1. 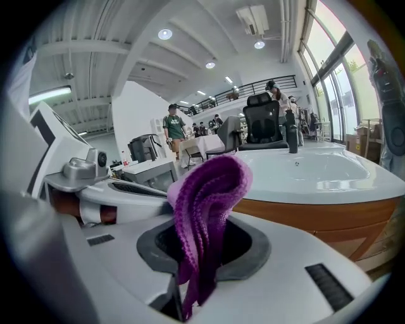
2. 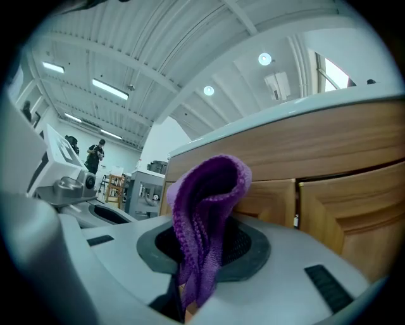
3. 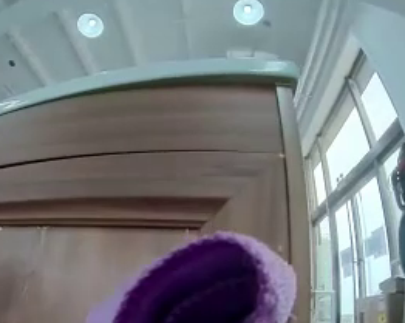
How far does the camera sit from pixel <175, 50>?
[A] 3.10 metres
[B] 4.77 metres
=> B
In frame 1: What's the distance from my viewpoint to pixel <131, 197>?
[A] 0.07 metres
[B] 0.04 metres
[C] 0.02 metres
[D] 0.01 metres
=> A
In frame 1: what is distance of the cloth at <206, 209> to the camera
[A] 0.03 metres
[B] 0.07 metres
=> B
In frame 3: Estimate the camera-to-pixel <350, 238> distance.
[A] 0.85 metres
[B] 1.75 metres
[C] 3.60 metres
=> C
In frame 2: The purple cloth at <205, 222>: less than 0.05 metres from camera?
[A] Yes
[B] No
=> B
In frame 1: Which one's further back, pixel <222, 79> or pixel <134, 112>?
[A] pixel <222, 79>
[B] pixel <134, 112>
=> A
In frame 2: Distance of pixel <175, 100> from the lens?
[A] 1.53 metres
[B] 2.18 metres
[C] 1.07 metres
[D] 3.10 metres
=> B
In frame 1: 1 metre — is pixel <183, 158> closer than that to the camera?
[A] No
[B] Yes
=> A
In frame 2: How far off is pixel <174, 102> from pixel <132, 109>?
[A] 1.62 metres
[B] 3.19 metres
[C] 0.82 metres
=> A
